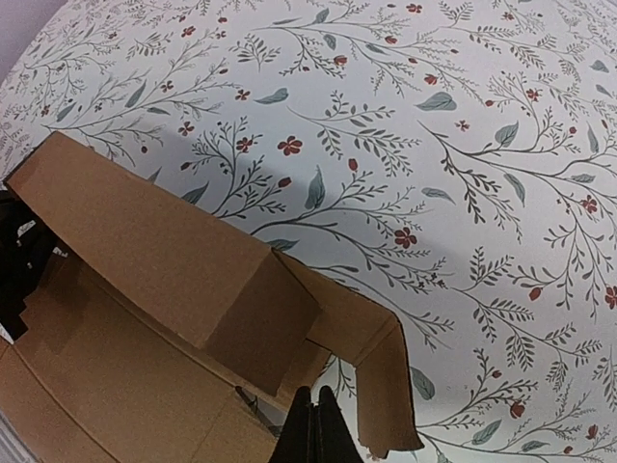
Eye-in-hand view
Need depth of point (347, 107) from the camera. approx. 23.9 cm
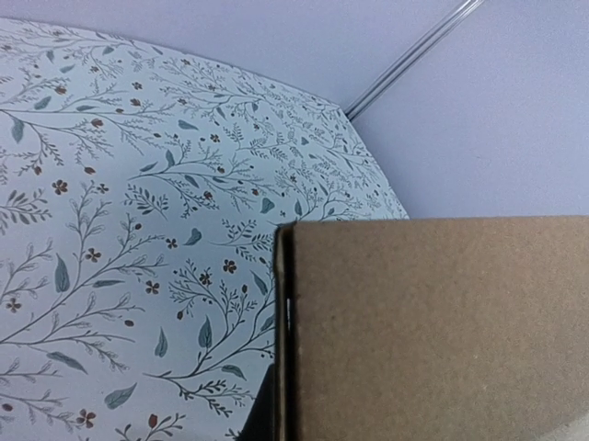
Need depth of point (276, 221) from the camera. approx. 42.3 cm
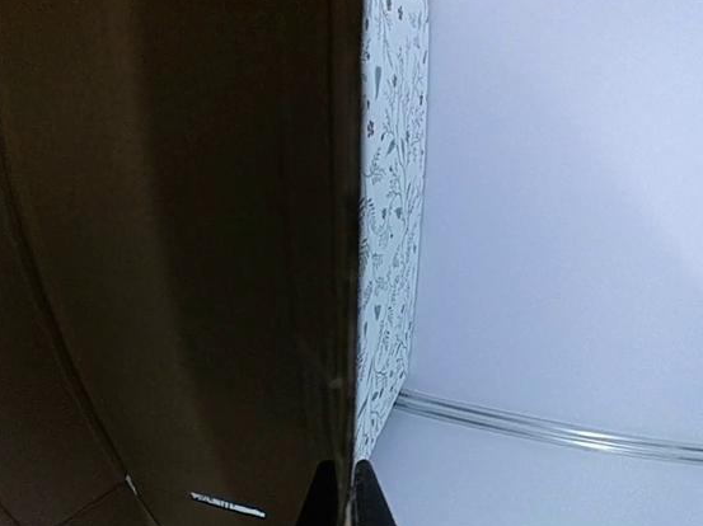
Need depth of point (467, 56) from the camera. approx. 51.7 cm
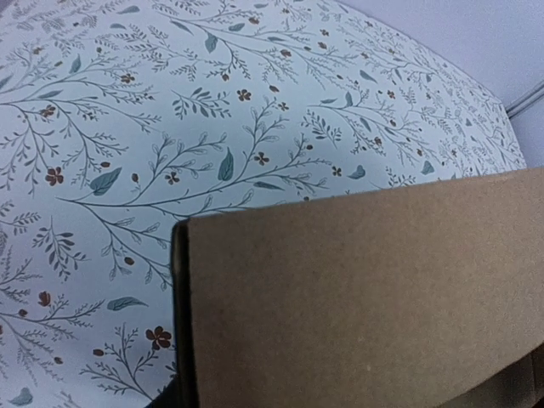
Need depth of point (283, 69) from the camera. approx. 33.5 cm
